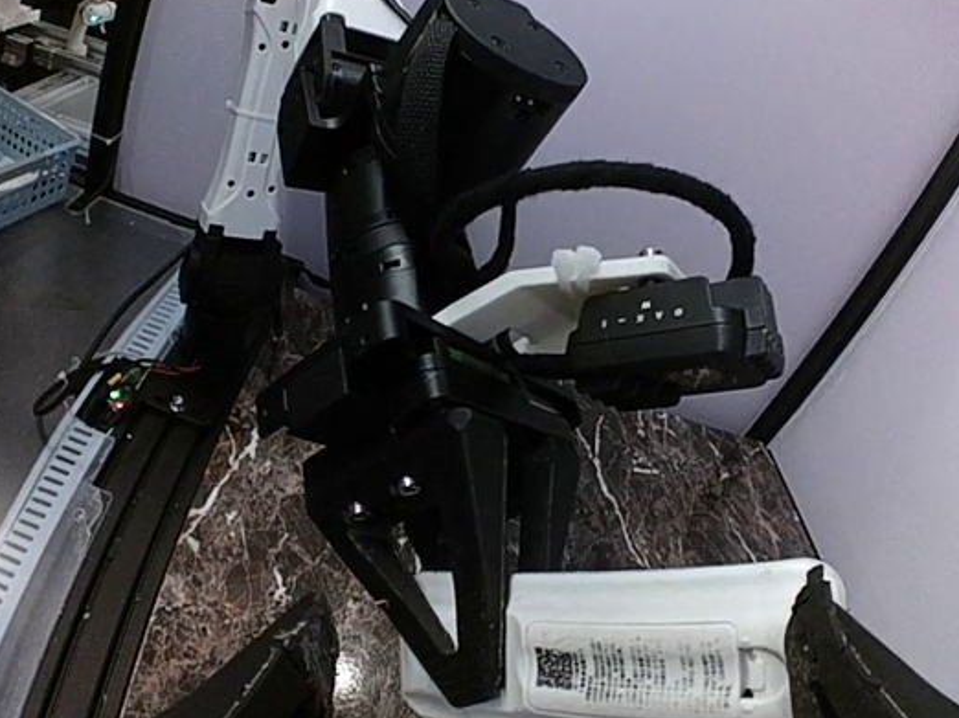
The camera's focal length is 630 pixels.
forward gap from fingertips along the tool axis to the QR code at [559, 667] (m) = 0.026
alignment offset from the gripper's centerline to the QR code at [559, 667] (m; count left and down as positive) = [0.001, 0.053]
